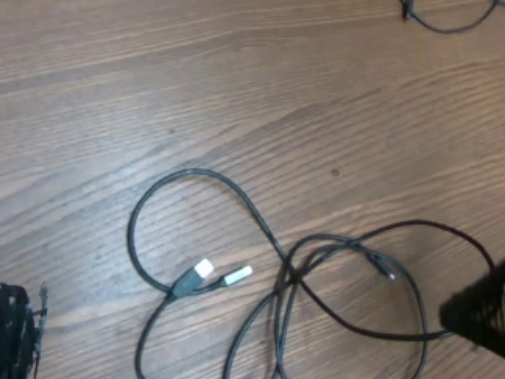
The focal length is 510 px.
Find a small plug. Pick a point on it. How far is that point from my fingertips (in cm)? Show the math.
Where the fingertips would meet: at (279, 316), depth ≈ 9.5 cm
Small plug: at (190, 281), depth ≈ 46.1 cm
Ahead = object depth - fingertip depth = 46.1 - 9.5 = 36.6 cm
Right of the fingertips ≈ -8.4 cm
Down from the fingertips ≈ 9.8 cm
Distance = √(ahead² + right² + down²) = √(36.6² + (-8.4)² + 9.8²) = 38.8 cm
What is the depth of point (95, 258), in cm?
44.2
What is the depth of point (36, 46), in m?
0.473
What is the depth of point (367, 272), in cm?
53.6
